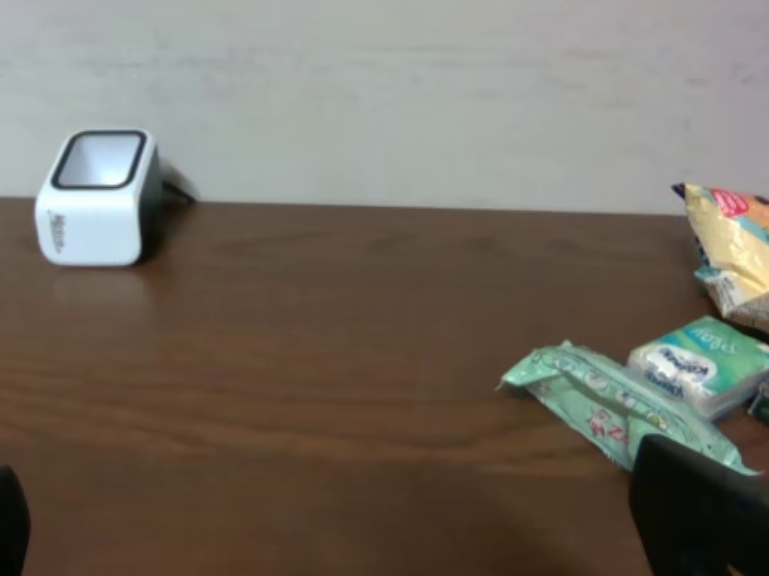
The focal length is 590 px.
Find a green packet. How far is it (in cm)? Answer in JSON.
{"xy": [607, 403], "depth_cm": 30.1}
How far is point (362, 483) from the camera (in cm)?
30.4
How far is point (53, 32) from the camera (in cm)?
55.5
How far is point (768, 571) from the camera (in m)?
0.064
